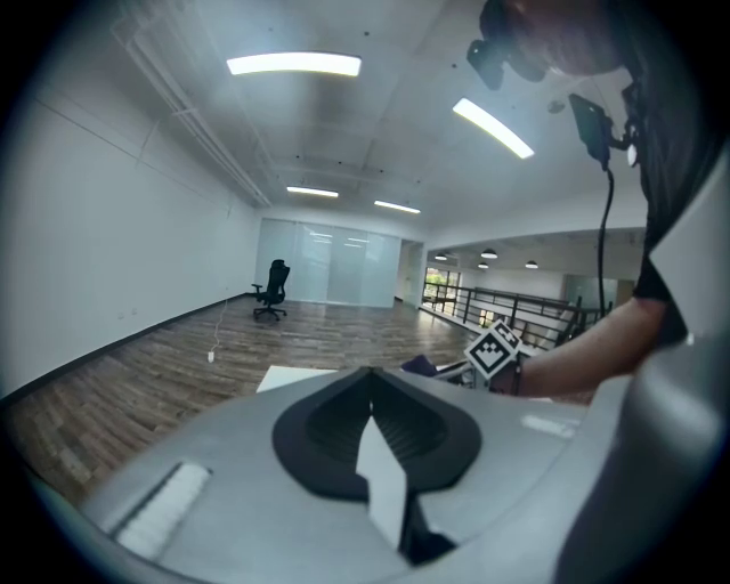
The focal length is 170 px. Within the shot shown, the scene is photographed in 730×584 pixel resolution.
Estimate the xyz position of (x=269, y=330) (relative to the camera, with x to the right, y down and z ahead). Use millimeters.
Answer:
(-1451, 678, 2397)

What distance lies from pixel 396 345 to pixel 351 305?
2.49m

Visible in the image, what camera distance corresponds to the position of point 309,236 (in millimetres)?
4489

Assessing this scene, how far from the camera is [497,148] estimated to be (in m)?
2.05

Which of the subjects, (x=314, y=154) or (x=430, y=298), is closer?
(x=314, y=154)

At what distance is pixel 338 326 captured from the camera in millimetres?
2986

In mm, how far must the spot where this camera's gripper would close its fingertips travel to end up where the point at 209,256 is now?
3835

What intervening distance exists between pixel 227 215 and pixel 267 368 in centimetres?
329.0

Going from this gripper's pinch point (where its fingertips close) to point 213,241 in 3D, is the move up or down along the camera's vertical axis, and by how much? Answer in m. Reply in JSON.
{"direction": "up", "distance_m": 0.905}

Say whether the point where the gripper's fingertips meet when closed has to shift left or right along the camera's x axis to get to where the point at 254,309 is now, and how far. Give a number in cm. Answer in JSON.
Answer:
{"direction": "left", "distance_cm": 209.1}

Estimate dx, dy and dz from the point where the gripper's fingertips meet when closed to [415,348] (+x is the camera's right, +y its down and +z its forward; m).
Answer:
(0.739, 0.871, 2.297)

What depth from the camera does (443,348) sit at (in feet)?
8.06

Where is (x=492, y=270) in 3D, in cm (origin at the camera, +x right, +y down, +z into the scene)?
(414.4, -48.8, 489.0)

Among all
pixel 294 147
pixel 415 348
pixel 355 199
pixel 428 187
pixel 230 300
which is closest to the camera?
pixel 415 348

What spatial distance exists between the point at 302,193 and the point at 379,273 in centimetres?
315.1

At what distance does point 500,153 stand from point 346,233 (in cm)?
396.8

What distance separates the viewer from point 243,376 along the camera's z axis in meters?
1.30

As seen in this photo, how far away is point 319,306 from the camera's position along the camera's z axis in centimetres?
425.8

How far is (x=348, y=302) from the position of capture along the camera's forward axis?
15.820 feet

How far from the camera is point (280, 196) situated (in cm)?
422.0

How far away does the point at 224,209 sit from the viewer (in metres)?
2.75

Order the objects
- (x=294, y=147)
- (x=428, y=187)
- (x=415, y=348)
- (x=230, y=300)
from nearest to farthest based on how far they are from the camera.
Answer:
(x=415, y=348)
(x=294, y=147)
(x=230, y=300)
(x=428, y=187)

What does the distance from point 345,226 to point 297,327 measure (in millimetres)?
3115

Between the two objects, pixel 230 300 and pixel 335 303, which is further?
pixel 335 303

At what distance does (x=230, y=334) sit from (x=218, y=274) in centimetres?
170.1

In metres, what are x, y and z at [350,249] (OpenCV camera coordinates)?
(-0.399, -1.026, 4.744)

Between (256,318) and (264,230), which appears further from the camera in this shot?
(264,230)
